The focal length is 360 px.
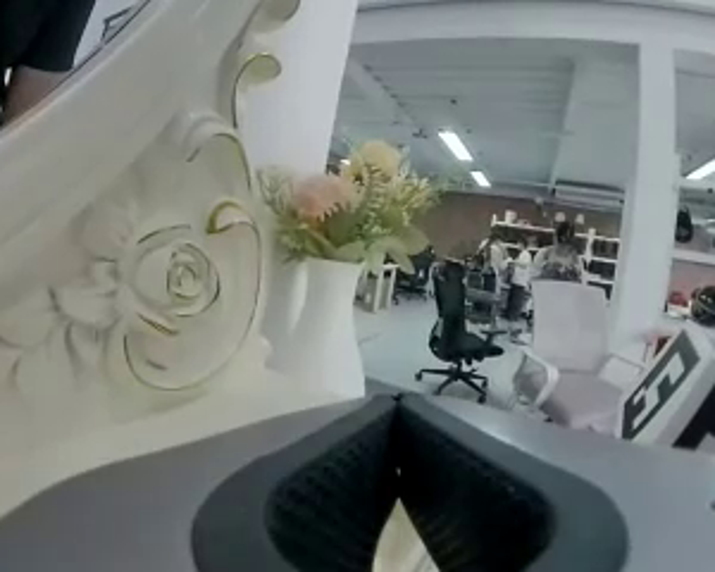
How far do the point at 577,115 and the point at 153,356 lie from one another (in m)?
3.590

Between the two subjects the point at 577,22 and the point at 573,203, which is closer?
the point at 577,22

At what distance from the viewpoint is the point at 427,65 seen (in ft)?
8.319

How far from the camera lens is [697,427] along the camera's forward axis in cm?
9.0

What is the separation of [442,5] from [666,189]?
182.3 centimetres

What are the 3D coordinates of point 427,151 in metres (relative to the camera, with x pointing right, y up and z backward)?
(0.820, 1.590, -3.974)

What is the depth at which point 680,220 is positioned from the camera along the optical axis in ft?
6.268

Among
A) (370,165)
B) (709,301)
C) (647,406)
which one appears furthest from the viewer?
(709,301)

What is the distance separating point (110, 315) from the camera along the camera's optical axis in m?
0.190

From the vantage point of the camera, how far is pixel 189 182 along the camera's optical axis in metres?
0.215

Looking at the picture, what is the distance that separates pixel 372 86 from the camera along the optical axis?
315.1 centimetres

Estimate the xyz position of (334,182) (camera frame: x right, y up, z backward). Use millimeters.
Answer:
(-22, 95, -321)

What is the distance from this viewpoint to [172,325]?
21.0 cm

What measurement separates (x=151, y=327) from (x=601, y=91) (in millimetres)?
3159

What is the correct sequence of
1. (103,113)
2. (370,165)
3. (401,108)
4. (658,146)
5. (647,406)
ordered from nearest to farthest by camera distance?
(647,406) → (103,113) → (370,165) → (658,146) → (401,108)

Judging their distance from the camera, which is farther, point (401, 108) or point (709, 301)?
point (401, 108)

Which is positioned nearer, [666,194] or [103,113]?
[103,113]

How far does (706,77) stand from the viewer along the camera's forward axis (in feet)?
5.136

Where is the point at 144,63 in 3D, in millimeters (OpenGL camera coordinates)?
(-117, 113, -156)

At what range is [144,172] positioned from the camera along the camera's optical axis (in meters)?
0.186

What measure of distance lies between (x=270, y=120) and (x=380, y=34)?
245.3cm

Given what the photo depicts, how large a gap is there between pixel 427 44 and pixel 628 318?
7.093ft

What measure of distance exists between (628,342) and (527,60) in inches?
78.96
